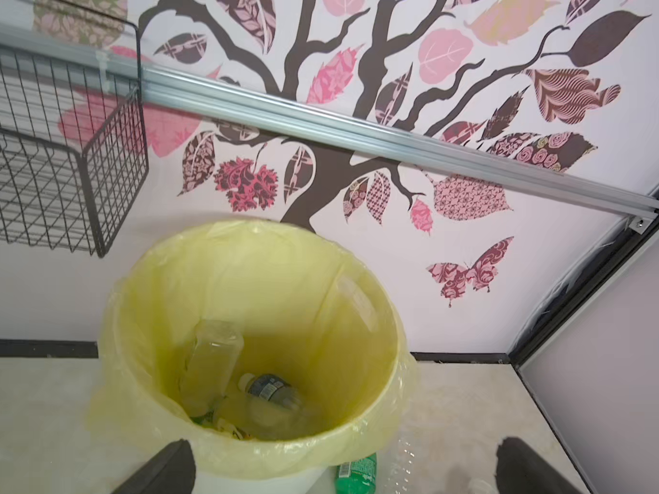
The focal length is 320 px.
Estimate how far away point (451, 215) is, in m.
0.559
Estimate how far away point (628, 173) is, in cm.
56.1
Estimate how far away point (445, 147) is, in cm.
42.2
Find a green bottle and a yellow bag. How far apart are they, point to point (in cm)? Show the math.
Green bottle: pixel (357, 472), depth ~ 45.8 cm
Yellow bag: pixel (261, 275), depth ~ 44.2 cm
Difference in the image plane ~ 29.3 cm
Depth difference = 45.8 - 44.2 = 1.6 cm
Straight-line distance = sqrt(difference in the image plane**2 + depth difference**2) = sqrt(29.3**2 + 1.6**2) = 29.3 cm
